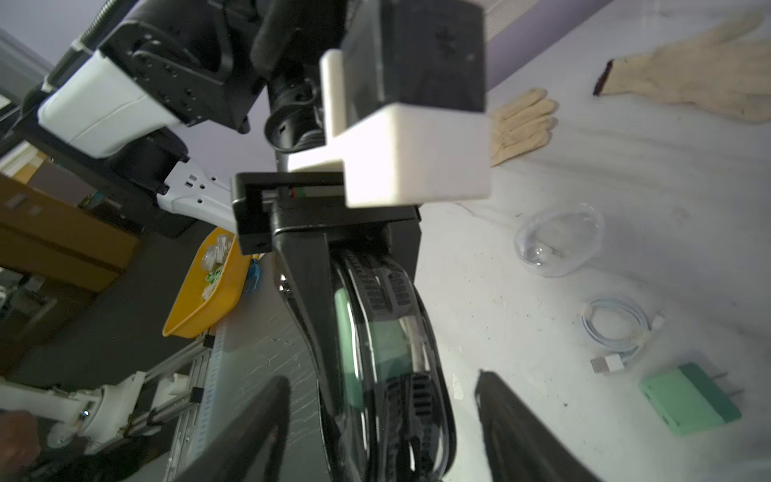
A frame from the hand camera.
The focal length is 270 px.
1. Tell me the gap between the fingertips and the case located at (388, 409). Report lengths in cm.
1.7 centimeters
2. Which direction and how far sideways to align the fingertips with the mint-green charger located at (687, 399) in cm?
right by 25.7 centimeters
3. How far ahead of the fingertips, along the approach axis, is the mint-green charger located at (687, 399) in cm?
8.5 centimeters
